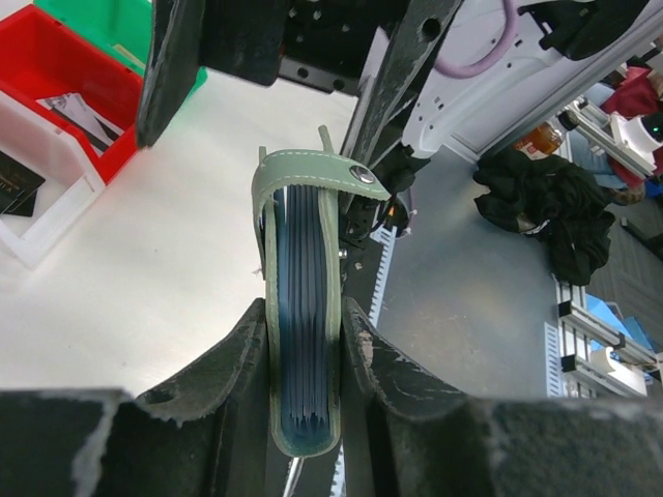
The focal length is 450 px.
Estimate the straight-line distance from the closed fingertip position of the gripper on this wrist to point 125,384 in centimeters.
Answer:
36.6

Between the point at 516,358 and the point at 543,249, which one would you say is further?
the point at 543,249

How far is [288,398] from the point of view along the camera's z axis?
127 millimetres

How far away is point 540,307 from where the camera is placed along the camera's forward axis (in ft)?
2.769

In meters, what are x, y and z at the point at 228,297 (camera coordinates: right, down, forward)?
(-0.125, 0.059, 0.533)

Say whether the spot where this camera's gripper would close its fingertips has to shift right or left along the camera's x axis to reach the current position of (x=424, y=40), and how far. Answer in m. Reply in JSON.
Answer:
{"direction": "right", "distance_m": 0.046}

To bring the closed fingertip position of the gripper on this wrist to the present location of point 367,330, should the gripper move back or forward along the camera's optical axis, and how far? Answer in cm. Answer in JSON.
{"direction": "back", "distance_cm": 3.8}

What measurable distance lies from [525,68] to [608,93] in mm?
1405

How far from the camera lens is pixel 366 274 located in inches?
25.87

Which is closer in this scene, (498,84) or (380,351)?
(380,351)

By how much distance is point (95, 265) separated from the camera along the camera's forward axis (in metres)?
0.470

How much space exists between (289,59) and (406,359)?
0.188 m

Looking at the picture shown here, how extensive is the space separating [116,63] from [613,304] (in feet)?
9.925

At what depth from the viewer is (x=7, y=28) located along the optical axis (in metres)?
0.457

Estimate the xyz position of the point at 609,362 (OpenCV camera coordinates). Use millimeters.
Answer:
(511, 211, 843)

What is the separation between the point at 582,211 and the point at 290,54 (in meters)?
0.851

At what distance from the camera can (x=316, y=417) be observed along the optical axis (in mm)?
127

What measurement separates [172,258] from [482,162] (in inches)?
26.55

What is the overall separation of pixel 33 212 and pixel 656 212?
4.484 m

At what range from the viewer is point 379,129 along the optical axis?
184 mm

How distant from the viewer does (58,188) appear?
18.97 inches

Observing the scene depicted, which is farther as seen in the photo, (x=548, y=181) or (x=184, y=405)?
(x=548, y=181)

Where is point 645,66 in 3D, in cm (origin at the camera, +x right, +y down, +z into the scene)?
(62.0, -35.9, 90.9)

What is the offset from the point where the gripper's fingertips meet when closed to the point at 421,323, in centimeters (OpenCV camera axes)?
(14.1, 9.3, 52.4)

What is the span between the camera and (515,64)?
48.9 centimetres

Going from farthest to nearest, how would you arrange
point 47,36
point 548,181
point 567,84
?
1. point 548,181
2. point 567,84
3. point 47,36

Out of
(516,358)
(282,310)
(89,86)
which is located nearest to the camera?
(282,310)
